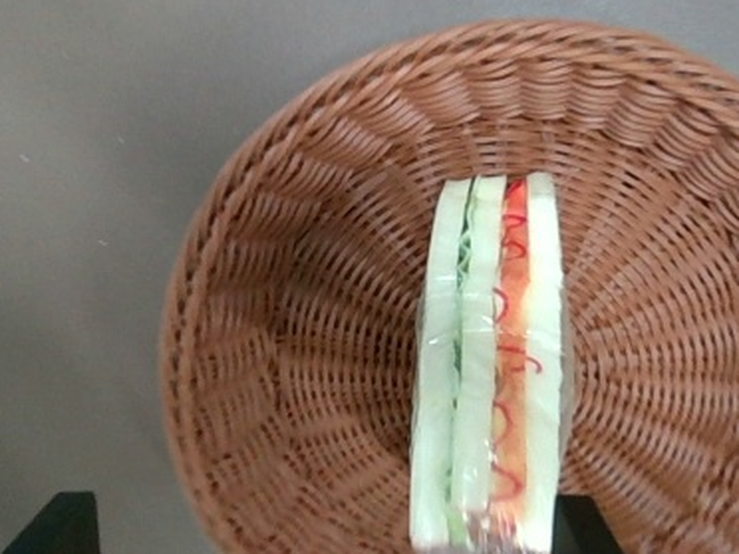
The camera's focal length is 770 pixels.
### How far forward is the sandwich located at (495, 368), measured from the fingertips along where the gripper points (centimeters)?
10.2 cm

### How far forward is the basket located at (283, 368), measured from the fingertips along where the gripper points (centimeters)?
19.4 cm

### how far sideways is the sandwich located at (495, 368) from the tool tip
I need it in centimeters.
Right 4.9 cm

### Is the gripper lined up with the basket located at (283, 368) to within 3 cm? (Y/N)
N

